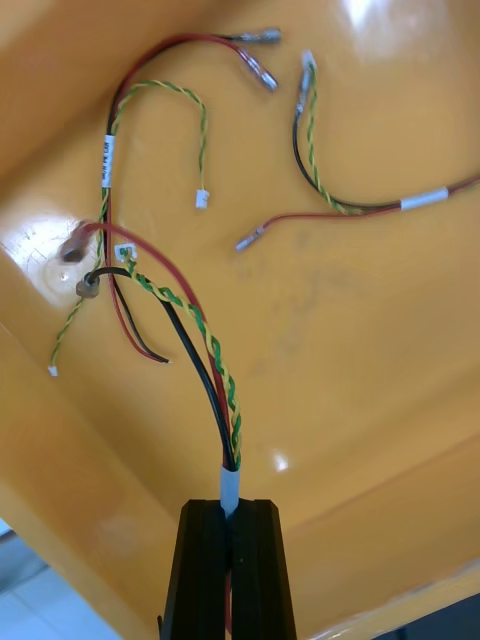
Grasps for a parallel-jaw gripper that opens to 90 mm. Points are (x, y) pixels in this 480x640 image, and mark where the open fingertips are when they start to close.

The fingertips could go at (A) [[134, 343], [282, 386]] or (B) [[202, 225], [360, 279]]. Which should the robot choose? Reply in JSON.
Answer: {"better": "A", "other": "misses"}

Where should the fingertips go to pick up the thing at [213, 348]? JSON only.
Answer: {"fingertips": [[106, 328], [289, 406]]}

